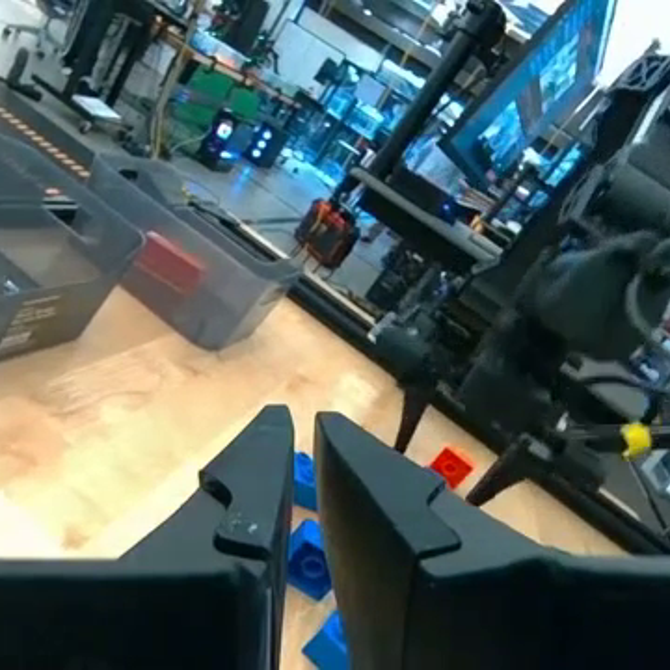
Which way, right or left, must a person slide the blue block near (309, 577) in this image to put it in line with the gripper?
left

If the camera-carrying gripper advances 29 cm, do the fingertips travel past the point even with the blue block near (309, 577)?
yes

